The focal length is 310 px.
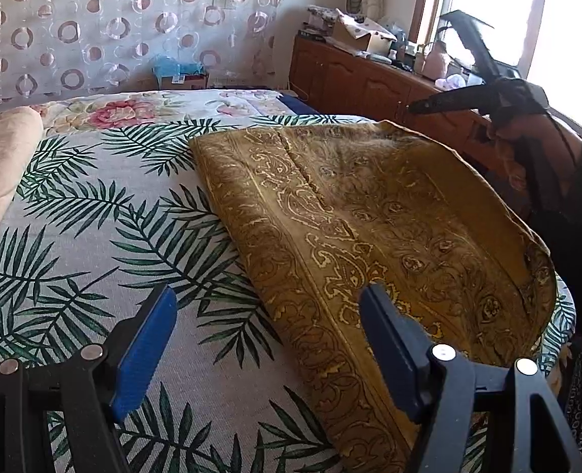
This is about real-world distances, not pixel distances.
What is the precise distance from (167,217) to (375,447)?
0.692 feet

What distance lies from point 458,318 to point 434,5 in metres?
2.001

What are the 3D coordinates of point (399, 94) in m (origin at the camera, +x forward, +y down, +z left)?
(1.374, -0.686, -0.549)

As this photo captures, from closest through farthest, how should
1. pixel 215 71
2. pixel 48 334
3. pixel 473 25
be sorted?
pixel 48 334 → pixel 473 25 → pixel 215 71

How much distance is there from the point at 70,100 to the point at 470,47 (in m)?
1.344

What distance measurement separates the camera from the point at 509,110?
0.197 meters

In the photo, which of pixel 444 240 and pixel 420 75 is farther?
pixel 420 75

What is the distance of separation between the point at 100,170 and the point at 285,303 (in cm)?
22.4

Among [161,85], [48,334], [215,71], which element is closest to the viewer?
[48,334]

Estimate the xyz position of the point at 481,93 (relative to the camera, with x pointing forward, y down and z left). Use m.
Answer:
(0.210, -0.117, -0.166)

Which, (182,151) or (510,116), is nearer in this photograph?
(510,116)

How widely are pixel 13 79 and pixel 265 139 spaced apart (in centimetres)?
195.7

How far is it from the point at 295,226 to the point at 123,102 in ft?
3.779

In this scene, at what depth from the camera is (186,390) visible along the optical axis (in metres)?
0.141

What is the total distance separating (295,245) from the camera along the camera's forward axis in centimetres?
19.4

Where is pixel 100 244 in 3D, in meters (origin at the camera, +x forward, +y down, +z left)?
(0.196, 0.008, 0.136)

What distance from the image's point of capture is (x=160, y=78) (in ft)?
4.901

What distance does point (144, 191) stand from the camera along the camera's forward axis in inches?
9.80

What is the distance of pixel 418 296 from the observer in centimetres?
19.4

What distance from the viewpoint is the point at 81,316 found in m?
0.153

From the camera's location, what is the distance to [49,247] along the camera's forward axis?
7.08 inches

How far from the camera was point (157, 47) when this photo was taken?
4.932 feet
